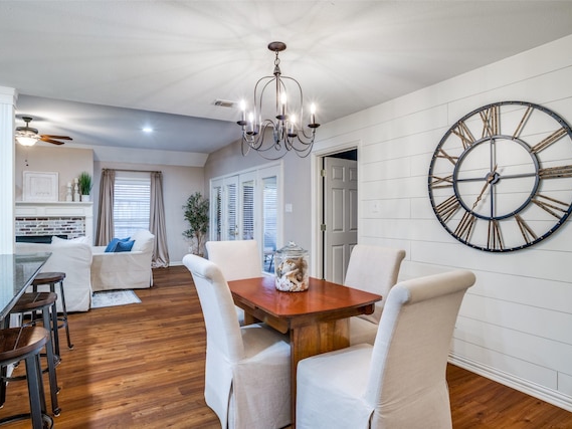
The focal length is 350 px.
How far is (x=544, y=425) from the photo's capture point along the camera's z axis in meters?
2.09

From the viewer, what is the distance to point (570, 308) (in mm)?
2265

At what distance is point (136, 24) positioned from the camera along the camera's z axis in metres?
2.05

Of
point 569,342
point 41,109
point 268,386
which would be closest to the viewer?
point 268,386

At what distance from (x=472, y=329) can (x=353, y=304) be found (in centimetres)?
146

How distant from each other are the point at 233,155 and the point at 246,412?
211 inches

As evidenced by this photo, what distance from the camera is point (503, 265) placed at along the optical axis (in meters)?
2.60

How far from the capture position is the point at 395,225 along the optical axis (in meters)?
3.43

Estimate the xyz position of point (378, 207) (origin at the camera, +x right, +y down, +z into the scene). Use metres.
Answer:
(0.95, -0.07, 3.61)

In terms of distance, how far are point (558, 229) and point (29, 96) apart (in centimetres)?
515

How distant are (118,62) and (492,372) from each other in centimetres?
363

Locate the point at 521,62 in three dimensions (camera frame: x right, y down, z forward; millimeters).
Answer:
(1649, -1065, 2494)

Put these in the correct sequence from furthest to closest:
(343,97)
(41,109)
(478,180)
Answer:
(41,109) → (343,97) → (478,180)

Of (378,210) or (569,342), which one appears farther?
(378,210)

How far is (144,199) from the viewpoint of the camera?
7.67 m

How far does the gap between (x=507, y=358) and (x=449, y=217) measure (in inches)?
43.7

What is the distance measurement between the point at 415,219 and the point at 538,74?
4.56 ft

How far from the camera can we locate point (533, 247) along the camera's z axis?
7.99 ft

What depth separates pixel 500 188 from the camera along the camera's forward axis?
2.60 meters

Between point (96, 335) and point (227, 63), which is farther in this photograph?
point (96, 335)

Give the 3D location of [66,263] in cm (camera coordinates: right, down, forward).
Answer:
(-260, 58, 410)

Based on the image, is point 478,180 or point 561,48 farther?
point 478,180

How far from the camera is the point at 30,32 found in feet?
7.02
